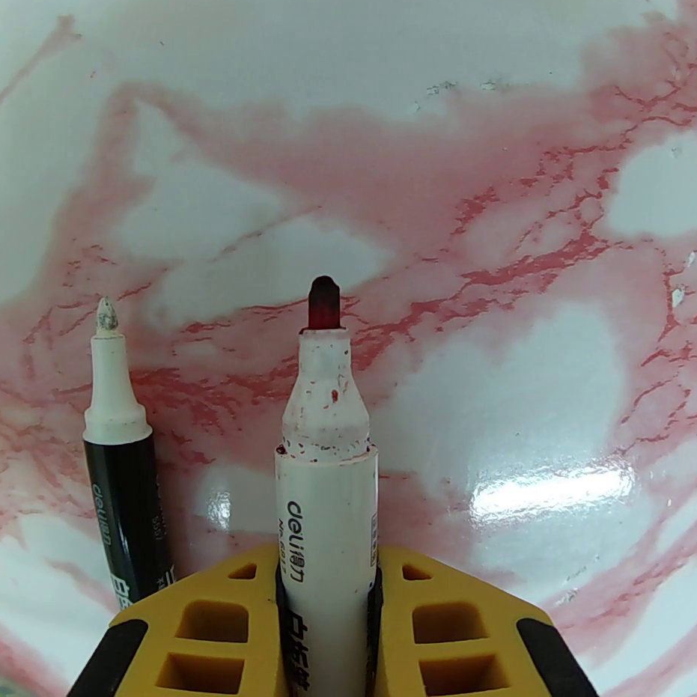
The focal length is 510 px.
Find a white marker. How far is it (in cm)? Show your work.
Pixel: (327, 498)
Edge pixels: (275, 486), (378, 486)
Size in the image = 378 - 275 = 103 px
Real size ≈ 1.5 cm
Depth = focal length * real size / size in the image = 510 * 1.5 / 103 = 7.4 cm
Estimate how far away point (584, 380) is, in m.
0.095
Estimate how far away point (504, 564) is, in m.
0.100
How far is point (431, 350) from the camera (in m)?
0.096
